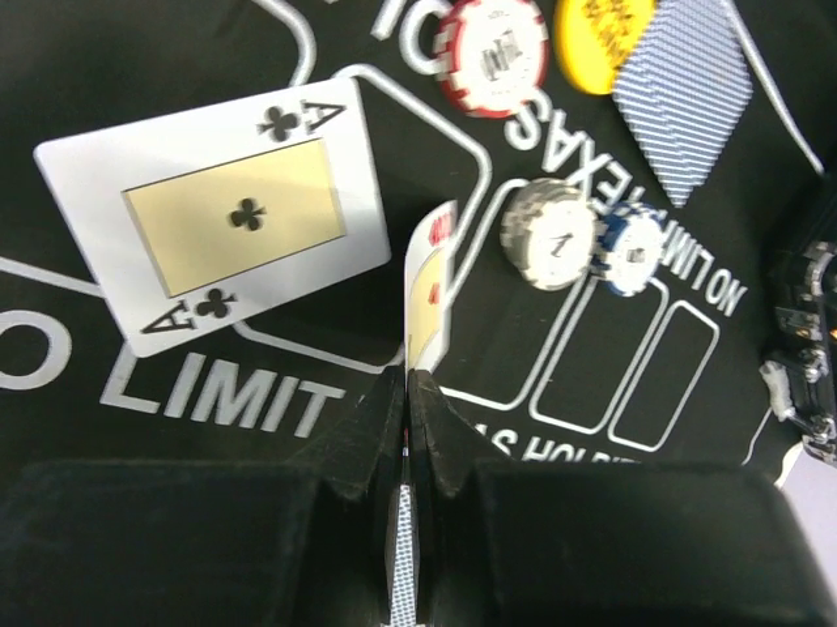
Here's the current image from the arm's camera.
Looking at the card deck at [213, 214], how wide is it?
About 6.2 cm
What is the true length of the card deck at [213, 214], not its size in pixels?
About 8.8 cm
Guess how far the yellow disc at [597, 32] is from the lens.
About 19.7 cm
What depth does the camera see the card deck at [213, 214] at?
About 14.9 cm
